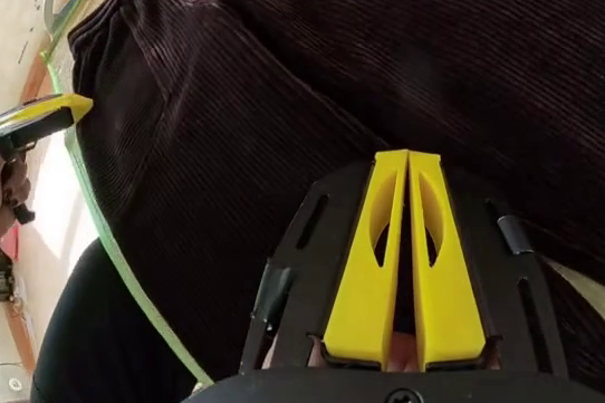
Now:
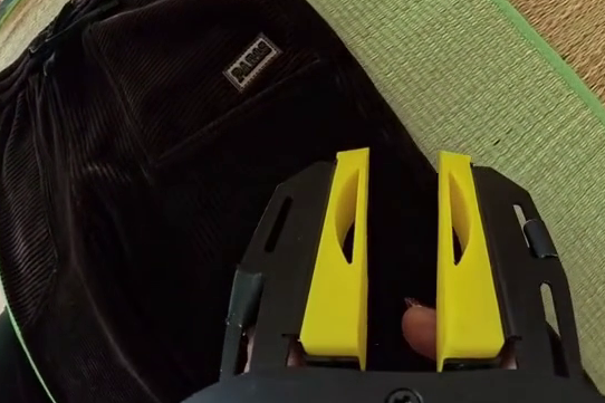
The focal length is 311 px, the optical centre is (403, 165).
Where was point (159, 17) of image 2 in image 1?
out of view
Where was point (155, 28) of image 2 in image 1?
out of view
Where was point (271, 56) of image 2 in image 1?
out of view
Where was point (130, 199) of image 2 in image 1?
out of view
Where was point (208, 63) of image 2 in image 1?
out of view
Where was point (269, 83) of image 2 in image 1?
out of view
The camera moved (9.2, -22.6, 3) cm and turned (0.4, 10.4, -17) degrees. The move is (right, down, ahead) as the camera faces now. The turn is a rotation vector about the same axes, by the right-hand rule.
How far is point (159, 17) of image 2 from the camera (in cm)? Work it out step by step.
Match in image 1: out of view, so can't triangulate
Depth by eye ≈ 20.9 cm
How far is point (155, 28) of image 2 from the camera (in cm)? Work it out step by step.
Match in image 1: out of view, so can't triangulate
Depth by eye ≈ 21.0 cm
